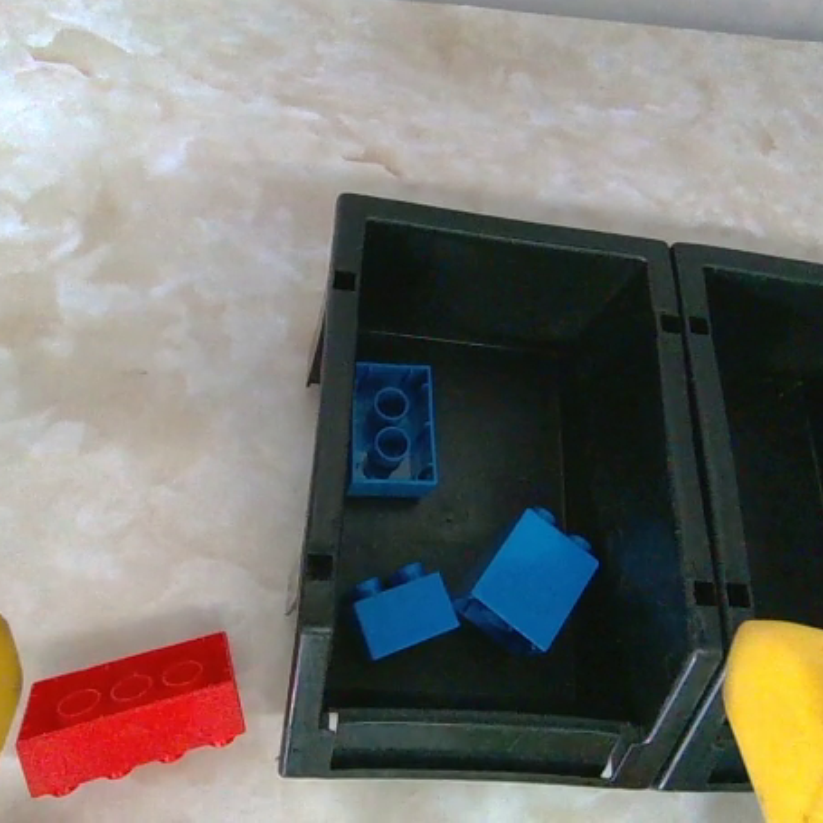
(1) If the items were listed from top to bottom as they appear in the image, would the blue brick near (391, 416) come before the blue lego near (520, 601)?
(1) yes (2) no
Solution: 1
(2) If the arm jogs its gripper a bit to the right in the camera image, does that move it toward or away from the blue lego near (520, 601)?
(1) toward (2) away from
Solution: 1
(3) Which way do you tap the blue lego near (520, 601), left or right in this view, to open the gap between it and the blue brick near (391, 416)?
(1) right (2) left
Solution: 1
